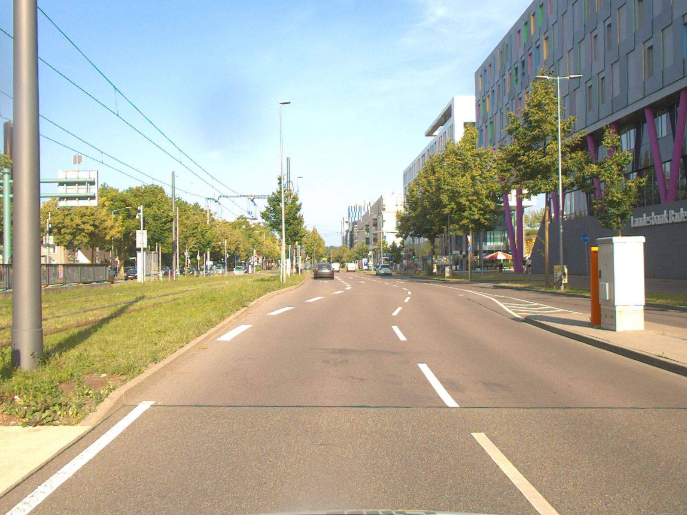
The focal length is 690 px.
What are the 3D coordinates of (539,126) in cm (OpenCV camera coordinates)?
(1080, -687, 3817)

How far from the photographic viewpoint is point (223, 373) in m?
9.20

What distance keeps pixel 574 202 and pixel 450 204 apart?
60.8ft

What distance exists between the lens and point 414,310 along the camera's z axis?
67.9 feet

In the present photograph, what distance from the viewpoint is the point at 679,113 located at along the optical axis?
45.1 m

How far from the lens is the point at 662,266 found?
156 feet

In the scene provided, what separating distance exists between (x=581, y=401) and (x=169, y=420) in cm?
437

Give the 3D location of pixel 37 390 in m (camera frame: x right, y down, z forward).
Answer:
(-3.10, 1.29, 7.05)

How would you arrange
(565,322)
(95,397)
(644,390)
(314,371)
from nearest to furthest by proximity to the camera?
(95,397) < (644,390) < (314,371) < (565,322)

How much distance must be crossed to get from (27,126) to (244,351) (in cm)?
479

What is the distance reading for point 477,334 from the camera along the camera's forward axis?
1418cm

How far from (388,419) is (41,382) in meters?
3.88

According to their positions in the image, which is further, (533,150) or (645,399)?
(533,150)

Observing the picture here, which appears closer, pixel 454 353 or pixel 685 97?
pixel 454 353

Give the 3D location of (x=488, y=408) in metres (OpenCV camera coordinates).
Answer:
(1.48, 1.47, 7.06)

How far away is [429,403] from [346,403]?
0.89m

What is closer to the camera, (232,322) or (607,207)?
(232,322)

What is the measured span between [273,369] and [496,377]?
2.99 meters

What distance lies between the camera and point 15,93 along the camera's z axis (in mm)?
8411

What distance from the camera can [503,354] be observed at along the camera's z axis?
11.2m

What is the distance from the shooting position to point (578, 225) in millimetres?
62588

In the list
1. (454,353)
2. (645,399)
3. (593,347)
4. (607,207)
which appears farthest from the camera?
(607,207)

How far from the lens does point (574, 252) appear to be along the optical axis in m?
63.7
